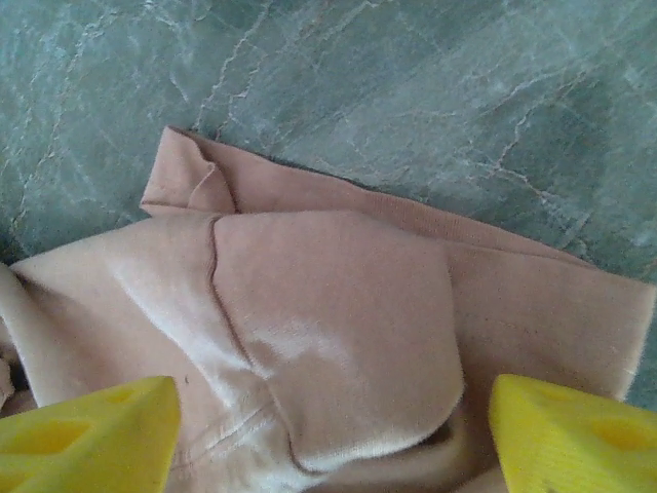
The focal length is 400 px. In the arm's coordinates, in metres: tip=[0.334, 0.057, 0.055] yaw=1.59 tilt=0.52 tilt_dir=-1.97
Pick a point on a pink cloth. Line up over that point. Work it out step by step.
Pink cloth: at (334, 324)
Where the gripper would land: (334, 394)
Error right in the image: about 0.001 m
Error up in the image: about 0.019 m
Image right, in the arm's axes = (cos(yaw), sin(yaw)) = (cos(1.59), sin(1.59)) = (-0.019, 1.000)
Image up, in the arm's axes = (-sin(yaw), cos(yaw)) = (-1.000, -0.019)
Move = error right * image right + error up * image up = 0.001 * (-0.019, 1.000) + 0.019 * (-1.000, -0.019) = (-0.019, 0.001) m
Target = tip + move = (0.334, 0.057) + (-0.019, 0.001) = (0.315, 0.058) m
Length of the move = sqrt((-0.019)^2 + 0.001^2) = 0.019 m
Lined up already (within 0.02 m)? 0.019 < 0.02, so yes
